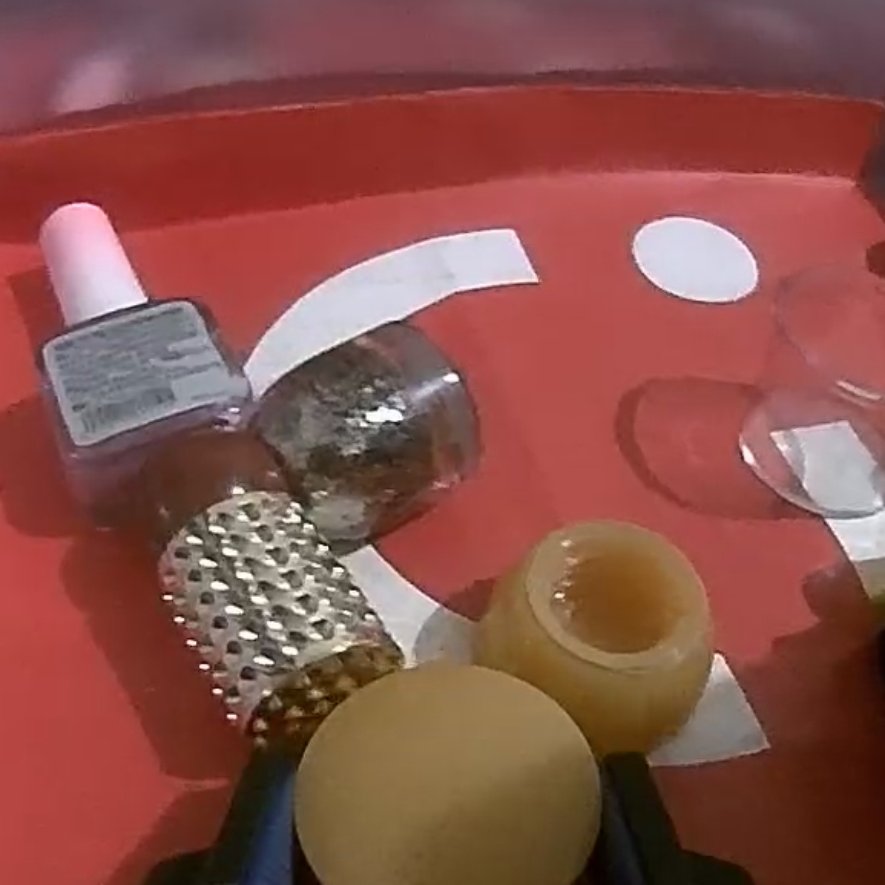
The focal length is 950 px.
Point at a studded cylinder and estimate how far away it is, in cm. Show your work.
Position in the image: (258, 589)
Edge pixels: (198, 660), (344, 566)
Size in pixels = sqrt((344 - 198)^2 + (660 - 566)^2) = 174 px
Actual size: about 2.4 cm
Depth = focal length * actual size / size in pixels = 950 * 2.4 / 174 = 13.1 cm
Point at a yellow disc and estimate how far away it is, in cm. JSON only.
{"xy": [445, 790], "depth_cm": 11.2}
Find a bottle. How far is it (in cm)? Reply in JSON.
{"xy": [163, 457], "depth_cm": 14.3}
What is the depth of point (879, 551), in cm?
17.1
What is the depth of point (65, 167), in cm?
19.0
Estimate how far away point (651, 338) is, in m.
0.20
